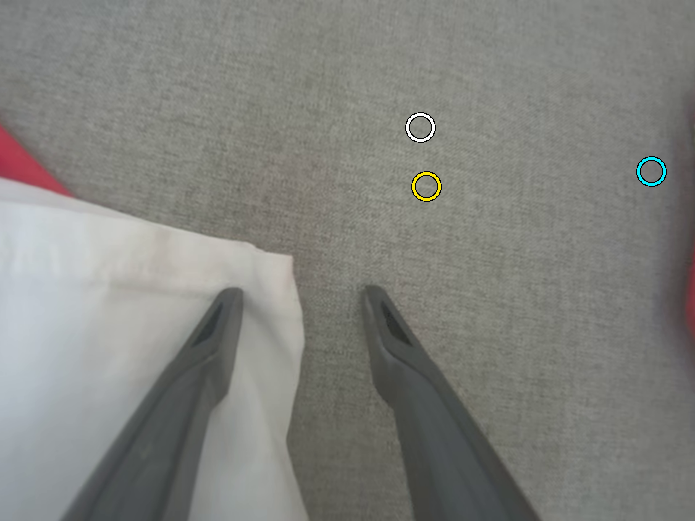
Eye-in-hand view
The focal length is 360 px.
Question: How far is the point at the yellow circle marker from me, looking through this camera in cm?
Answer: 11.6

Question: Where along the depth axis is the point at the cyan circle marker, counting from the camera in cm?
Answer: 14.0

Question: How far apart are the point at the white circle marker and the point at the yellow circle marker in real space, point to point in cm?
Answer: 2.0

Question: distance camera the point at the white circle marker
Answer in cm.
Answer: 11.9

